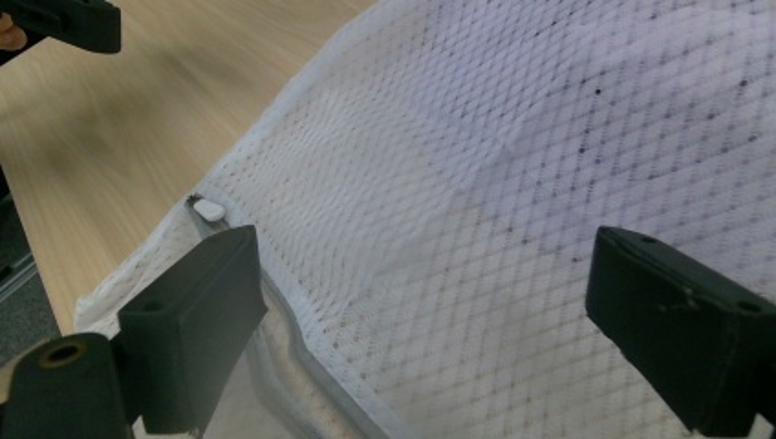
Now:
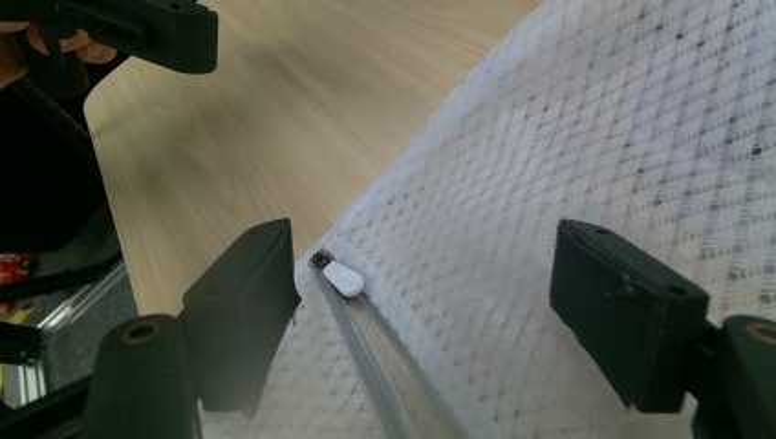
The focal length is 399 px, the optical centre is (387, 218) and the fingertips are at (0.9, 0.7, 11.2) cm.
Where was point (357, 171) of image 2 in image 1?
[228, 137]
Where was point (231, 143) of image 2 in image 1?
[128, 123]
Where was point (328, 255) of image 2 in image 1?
[200, 196]
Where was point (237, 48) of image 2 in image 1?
[137, 46]
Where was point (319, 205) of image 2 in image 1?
[197, 165]
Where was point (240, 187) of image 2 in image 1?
[134, 156]
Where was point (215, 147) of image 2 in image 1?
[113, 126]
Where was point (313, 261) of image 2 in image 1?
[188, 201]
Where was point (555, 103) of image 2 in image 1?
[358, 85]
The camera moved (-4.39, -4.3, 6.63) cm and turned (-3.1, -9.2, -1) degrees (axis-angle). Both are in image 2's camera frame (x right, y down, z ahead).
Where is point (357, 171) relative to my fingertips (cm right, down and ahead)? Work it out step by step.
In image 1: (228, 137)
Lens distortion: small
Corrected for the turn = (228, 137) rotated by (3.1, 9.2, 1) degrees = (298, 117)
Disparity in x = 298 − 357 = -59 px
Pixels from centre = 298 − 387 = -89 px
Depth = (focal length × move right − pixels from centre × move ahead) / disparity = (399 × (-4.39) − (-89) × 6.63) / (-59) = (-1751.61 − (-590.07)) / (-59) = -1161.54 / (-59) = 19.7 cm
Right of the camera = (x − centre x) × depth / focal length = (357 − 387) × 19.7 / 399 = -1.5 cm
Down from the camera = (y − centre y) × depth / focal length = (171 − 218) × 19.7 / 399 = -2.3 cm
From the fingertips = (right, down, depth) − fingertips = (-1.5, -2.3, 19.7) − (0.9, 0.7, 11.2) = (-2.4, -3.0, 8.5) cm
Between the fingers? no
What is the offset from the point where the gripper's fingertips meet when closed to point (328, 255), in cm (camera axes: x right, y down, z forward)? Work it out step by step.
In image 1: (200, 196)
Lens distortion: small
Corrected for the turn = (200, 196) rotated by (3.1, 9.2, 1) degrees = (273, 174)
Disparity in y = 174 − 255 = -81 px
Pixels from centre = 174 − 218 = -44 px
Depth = (focal length × move down − pixels from centre × move ahead) / disparity = (399 × (-4.3) − (-44) × 6.63) / (-81) = (-1715.7 − (-291.72)) / (-81) = -1423.98 / (-81) = 17.6 cm
Right of the camera = (x − centre x) × depth / focal length = (328 − 387) × 17.6 / 399 = -2.6 cm
Down from the camera = (y − centre y) × depth / focal length = (255 − 218) × 17.6 / 399 = 1.6 cm
From the fingertips = (right, down, depth) − fingertips = (-2.6, 1.6, 17.6) − (0.9, 0.7, 11.2) = (-3.5, 0.9, 6.4) cm
Between the fingers? no
